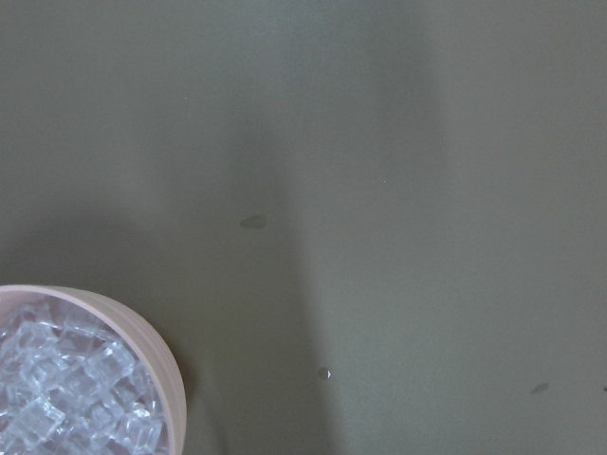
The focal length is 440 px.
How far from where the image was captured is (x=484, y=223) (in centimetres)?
34.4

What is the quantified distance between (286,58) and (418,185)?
5.81 inches

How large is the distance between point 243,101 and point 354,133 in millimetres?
95

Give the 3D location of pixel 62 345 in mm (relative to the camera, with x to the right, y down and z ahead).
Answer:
(-179, 88, 323)

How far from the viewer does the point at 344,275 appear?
1.171ft

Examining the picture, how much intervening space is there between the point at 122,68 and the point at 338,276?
251 millimetres

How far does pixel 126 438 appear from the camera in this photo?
1.039ft

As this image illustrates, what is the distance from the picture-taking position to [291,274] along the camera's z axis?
1.186 feet

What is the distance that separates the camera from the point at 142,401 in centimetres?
32.4

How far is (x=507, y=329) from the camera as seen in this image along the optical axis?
34.5 cm

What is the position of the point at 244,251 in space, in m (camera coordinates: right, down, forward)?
(-0.050, 0.021, 0.365)

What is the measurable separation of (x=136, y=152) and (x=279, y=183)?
12.5 centimetres

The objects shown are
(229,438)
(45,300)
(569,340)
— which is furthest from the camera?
(229,438)

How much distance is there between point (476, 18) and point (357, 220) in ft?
0.594

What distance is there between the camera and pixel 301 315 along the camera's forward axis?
1.188 ft

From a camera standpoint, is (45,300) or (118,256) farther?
(118,256)

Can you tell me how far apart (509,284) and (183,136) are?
0.949 feet

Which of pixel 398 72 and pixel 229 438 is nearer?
pixel 398 72

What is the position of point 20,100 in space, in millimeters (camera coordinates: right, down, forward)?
(-247, -109, 380)

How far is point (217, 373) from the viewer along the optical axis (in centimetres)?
37.1

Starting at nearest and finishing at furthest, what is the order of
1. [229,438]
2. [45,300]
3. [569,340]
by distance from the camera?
[45,300] → [569,340] → [229,438]

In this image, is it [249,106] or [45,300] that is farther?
[249,106]

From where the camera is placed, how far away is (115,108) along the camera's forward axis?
14.62 inches
